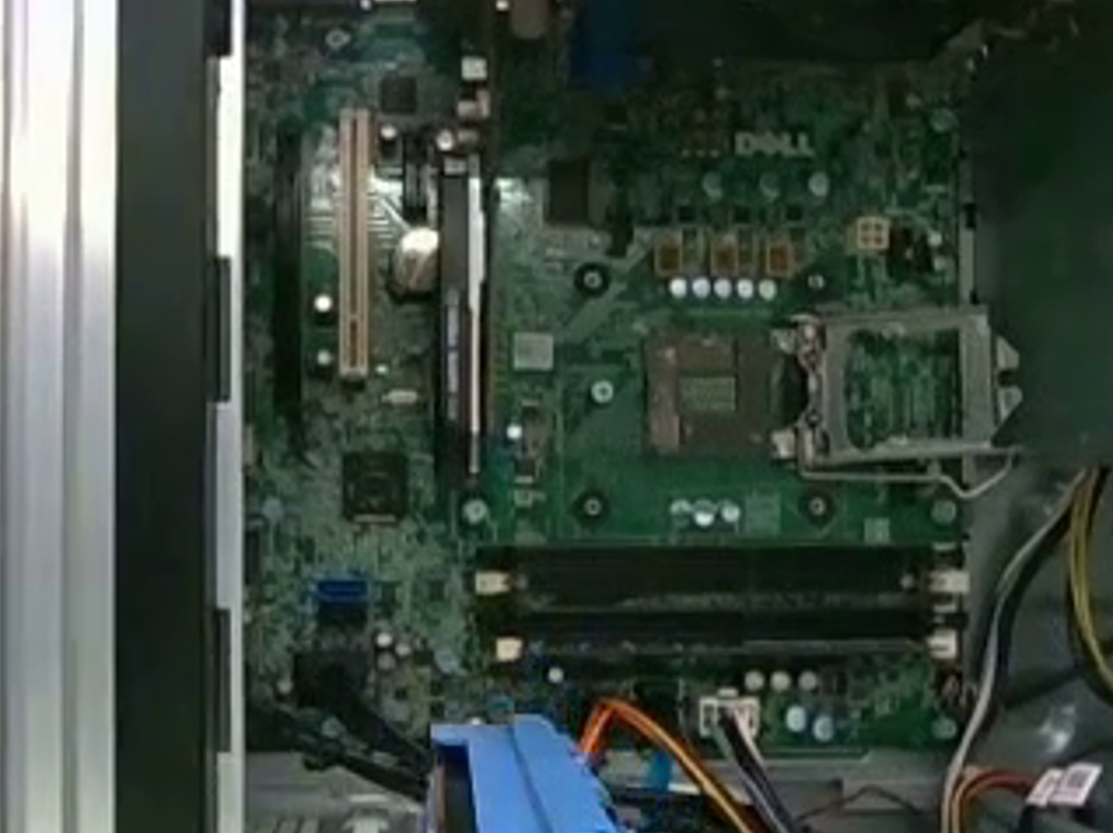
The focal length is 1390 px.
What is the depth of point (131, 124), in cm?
29.7
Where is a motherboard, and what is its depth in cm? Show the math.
Location: (624, 386)
Endpoints: (599, 694), (633, 83)
Size in the image = √((633 − 599)² + (694 − 83)²) = 612 px
Physical size ≈ 20.3 cm
Depth = focal length × physical size / size in the image = 1390 × 20.3 / 612 = 46.1 cm
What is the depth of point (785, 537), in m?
0.461
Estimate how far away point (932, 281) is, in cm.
46.3
